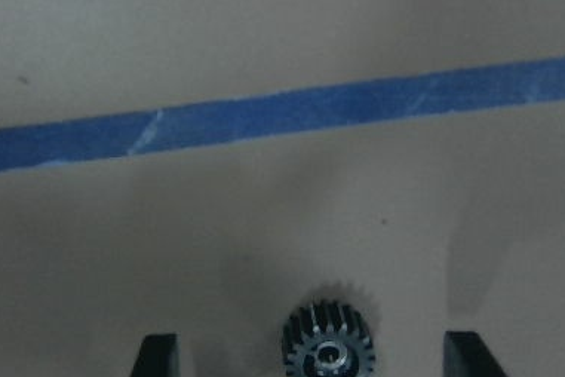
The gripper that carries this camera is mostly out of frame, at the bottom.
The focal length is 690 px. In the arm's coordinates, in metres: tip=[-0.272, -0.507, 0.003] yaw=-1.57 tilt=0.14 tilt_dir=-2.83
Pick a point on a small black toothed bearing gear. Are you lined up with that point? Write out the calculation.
Small black toothed bearing gear: pixel (329, 358)
Spot straight below the gripper: (308, 360)
Gap right in the picture: about 0.005 m
Gap up in the picture: about -0.001 m
Picture right, in the arm's axes = (cos(yaw), sin(yaw)) = (cos(-1.57), sin(-1.57)) = (0.001, -1.000)
Picture up, in the arm's axes = (-sin(yaw), cos(yaw)) = (1.000, 0.001)
Move = gap right * picture right + gap up * picture up = 0.005 * (0.001, -1.000) + (-0.001) * (1.000, 0.001) = (-0.001, -0.005) m
Goal = tip + move = (-0.272, -0.507) + (-0.001, -0.005) = (-0.273, -0.512) m
Distance to move = sqrt((-0.001)^2 + (-0.005)^2) = 0.005 m
Lined up (within 0.02 m)? 0.005 < 0.02, so yes
